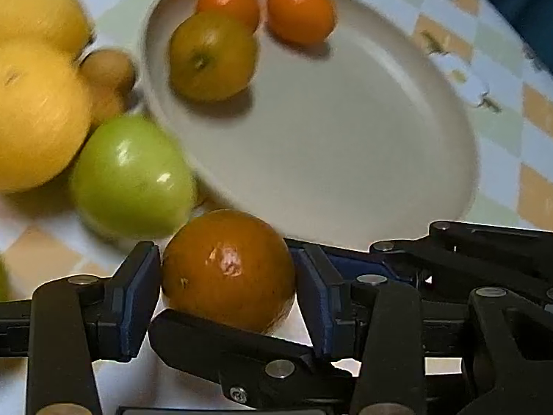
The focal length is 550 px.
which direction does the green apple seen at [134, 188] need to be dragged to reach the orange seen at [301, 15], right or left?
right
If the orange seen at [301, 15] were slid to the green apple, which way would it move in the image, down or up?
down
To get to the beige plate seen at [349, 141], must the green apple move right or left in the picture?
right
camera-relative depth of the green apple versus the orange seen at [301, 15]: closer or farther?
closer
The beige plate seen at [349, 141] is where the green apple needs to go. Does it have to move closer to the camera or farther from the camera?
farther
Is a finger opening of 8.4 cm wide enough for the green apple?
yes
